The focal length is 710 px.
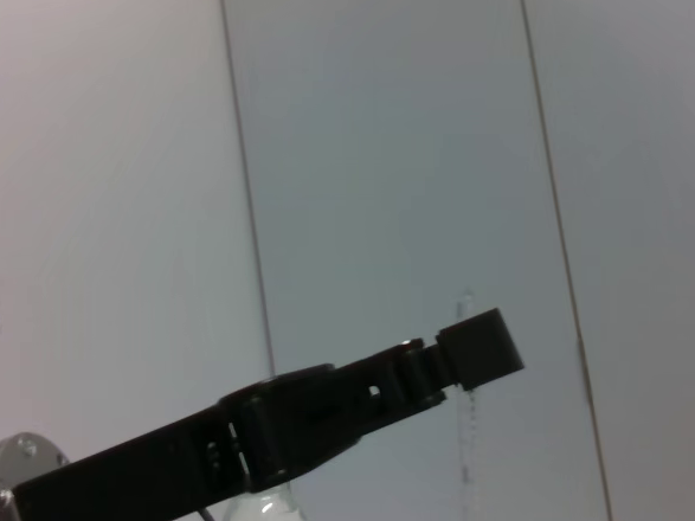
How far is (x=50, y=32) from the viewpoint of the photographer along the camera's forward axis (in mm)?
762

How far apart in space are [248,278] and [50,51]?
0.32 meters

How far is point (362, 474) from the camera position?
2.415 ft

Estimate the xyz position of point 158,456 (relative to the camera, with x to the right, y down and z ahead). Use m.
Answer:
(-0.049, 0.051, 0.186)

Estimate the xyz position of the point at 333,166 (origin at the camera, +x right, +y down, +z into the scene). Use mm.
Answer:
(-15, -101, 766)

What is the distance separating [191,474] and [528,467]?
0.46 m

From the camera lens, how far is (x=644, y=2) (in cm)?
51.1

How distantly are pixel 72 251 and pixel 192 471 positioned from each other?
0.61 m

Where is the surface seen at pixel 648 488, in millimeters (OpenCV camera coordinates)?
(212, 161, 511)

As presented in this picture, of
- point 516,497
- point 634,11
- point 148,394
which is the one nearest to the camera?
point 634,11

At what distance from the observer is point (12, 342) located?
0.70 metres

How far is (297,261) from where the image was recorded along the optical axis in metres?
0.81

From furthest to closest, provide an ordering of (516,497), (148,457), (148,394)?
(148,394) > (516,497) > (148,457)

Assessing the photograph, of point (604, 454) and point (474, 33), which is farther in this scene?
point (474, 33)

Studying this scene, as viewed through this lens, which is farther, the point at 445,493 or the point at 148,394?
the point at 148,394

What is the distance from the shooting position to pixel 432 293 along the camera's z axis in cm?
66.2

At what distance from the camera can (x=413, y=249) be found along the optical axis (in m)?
0.68

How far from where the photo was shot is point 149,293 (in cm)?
78.5

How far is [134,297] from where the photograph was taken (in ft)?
2.54

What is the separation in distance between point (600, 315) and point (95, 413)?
0.50 meters

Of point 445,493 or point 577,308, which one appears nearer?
point 577,308

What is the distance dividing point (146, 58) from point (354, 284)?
0.36 meters

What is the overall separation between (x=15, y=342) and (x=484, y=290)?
17.75 inches
